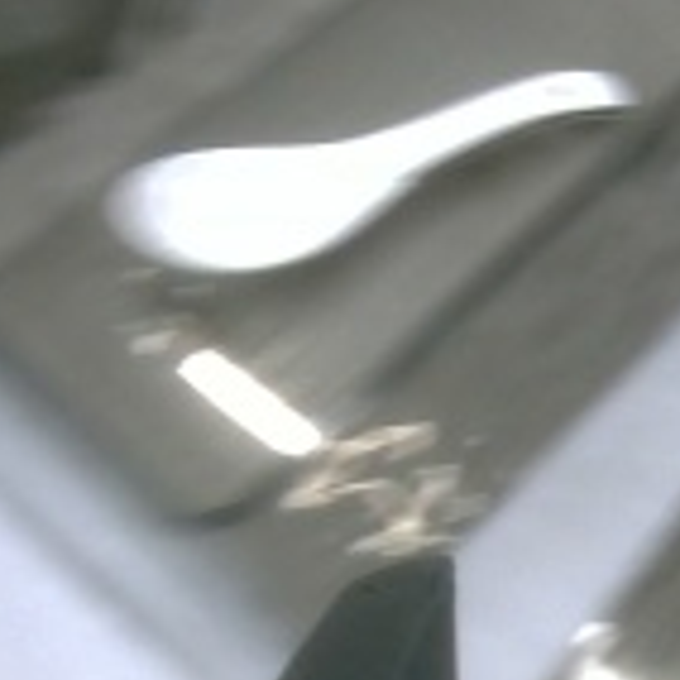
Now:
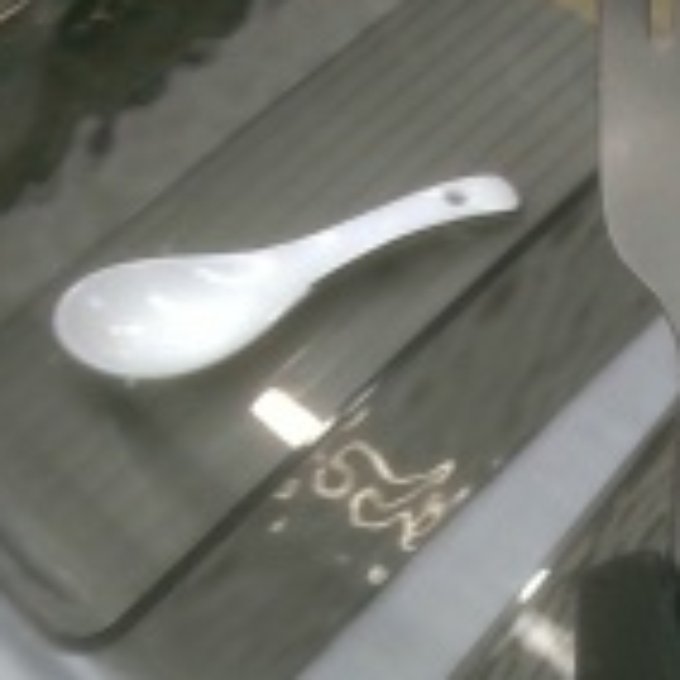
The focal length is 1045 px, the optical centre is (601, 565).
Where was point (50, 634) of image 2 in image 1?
[169, 511]
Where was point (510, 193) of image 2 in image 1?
[618, 88]
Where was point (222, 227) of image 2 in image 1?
[297, 122]
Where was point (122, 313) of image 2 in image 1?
[188, 208]
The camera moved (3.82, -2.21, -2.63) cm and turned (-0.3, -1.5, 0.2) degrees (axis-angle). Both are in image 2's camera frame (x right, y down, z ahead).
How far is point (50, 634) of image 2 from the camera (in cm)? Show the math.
Match in image 1: (169, 511)
Lens distortion: small
With the camera's turn undone = (169, 511) rotated by (0.3, 1.5, -0.2) degrees = (200, 508)
Shift in x = 200 - 50 = 150 px
Pixels from centre = 200 - 601 = -401 px
Depth = (focal length × move right - pixels from centre × move ahead) / shift = (1045 × 3.82 - (-401) × (-2.63)) / 150 = (3991.9 - 1054.63) / 150 = 2937.27 / 150 = 19.6 cm
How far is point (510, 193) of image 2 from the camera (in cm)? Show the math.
Match in image 1: (618, 88)
Lens distortion: small
With the camera's turn undone = (618, 88) rotated by (0.3, 1.5, -0.2) degrees = (644, 81)
Shift in x = 644 - 510 = 134 px
Pixels from centre = 644 - 601 = 43 px
Depth = (focal length × move right - pixels from centre × move ahead) / shift = (1045 × 3.82 - 43 × (-2.63)) / 134 = (3991.9 - (-113.09)) / 134 = 4104.99 / 134 = 30.6 cm
